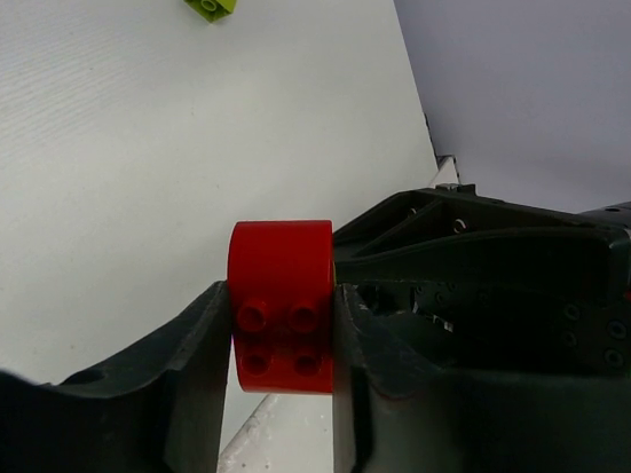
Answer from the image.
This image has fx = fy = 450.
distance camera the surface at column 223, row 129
Looks like 0.417 m.
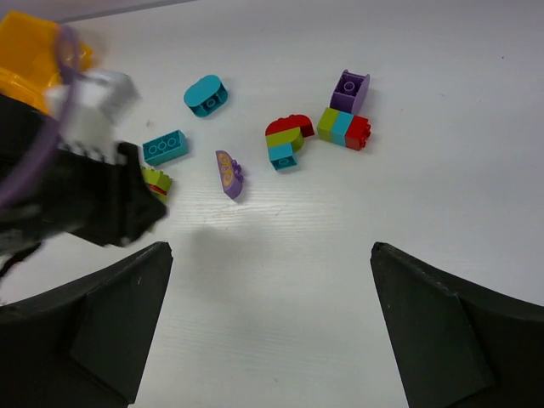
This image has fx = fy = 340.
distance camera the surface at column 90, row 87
Looks like 0.263 m.
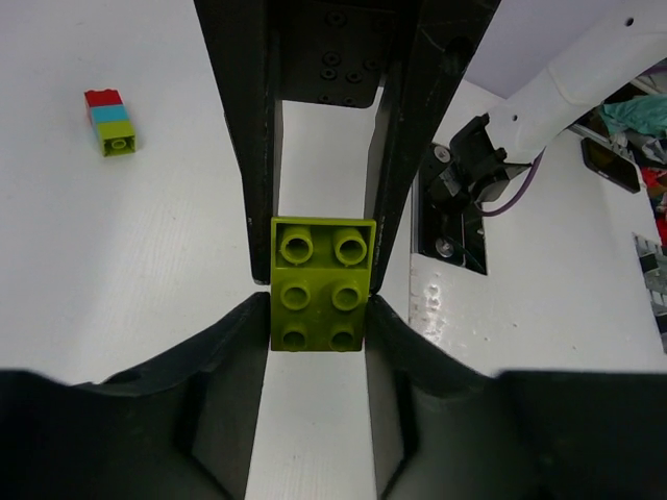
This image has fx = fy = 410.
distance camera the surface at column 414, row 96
Looks like 0.110 m.
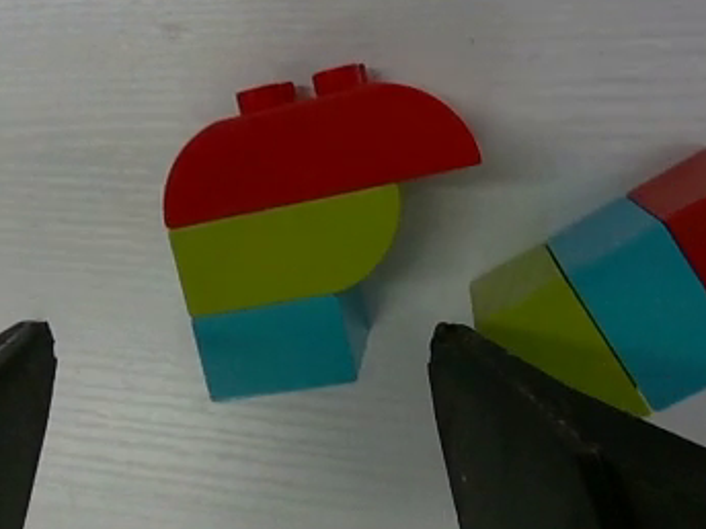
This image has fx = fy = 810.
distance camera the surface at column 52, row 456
Looks like 0.212 m.
